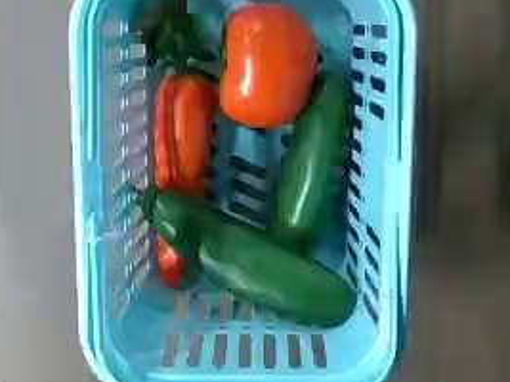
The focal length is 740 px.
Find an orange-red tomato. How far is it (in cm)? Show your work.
Position in the image: (266, 65)
Edge pixels: (263, 129), (275, 4)
Size in the image = √((275 - 263)² + (129 - 4)²) = 126 px
Physical size ≈ 8.7 cm
Depth = focal length · physical size / size in the image = 740 · 8.7 / 126 = 51.1 cm
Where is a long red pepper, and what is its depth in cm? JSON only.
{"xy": [184, 134], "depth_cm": 54.1}
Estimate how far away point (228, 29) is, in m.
0.51
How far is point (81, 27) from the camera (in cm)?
41.7
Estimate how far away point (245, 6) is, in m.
0.52
